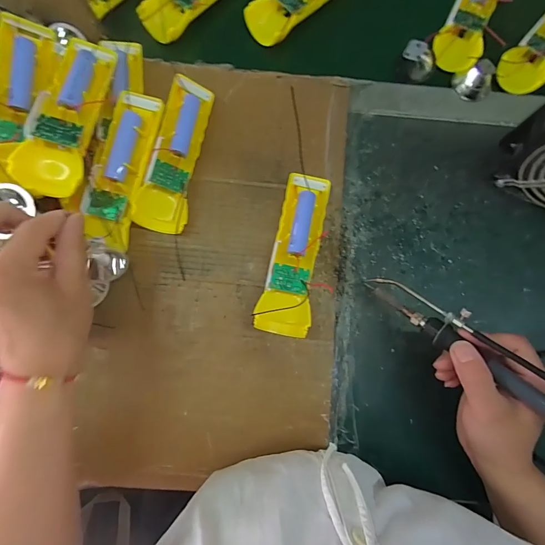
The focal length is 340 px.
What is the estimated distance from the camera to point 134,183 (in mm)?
316

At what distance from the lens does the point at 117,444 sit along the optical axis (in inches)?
11.75

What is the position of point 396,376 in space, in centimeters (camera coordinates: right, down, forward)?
(12.3, 10.3, 33.3)

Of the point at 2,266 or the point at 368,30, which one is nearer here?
the point at 2,266

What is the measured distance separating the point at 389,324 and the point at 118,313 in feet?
0.89

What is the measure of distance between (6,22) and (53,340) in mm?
286

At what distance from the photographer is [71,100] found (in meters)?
0.29

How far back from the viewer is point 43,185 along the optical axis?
0.925 feet

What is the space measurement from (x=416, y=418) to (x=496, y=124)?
31.5 centimetres

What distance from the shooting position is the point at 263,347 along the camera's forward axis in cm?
33.2

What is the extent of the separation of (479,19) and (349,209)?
0.23 metres

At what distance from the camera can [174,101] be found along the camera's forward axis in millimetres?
335

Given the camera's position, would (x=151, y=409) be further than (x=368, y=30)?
No

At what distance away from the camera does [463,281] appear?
0.34 metres

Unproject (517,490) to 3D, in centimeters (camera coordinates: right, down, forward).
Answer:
(18.2, 16.2, 25.1)

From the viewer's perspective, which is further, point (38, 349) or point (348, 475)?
point (348, 475)

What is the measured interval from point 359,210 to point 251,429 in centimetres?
24.4

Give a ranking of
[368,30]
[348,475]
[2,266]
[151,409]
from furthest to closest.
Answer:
1. [368,30]
2. [151,409]
3. [348,475]
4. [2,266]

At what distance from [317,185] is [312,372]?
0.19 meters

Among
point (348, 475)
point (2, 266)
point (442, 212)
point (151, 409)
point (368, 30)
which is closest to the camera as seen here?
point (2, 266)

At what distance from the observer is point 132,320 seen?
1.080ft

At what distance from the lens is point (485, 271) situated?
0.34 meters

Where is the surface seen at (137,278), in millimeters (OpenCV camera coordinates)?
(-133, 6, 332)
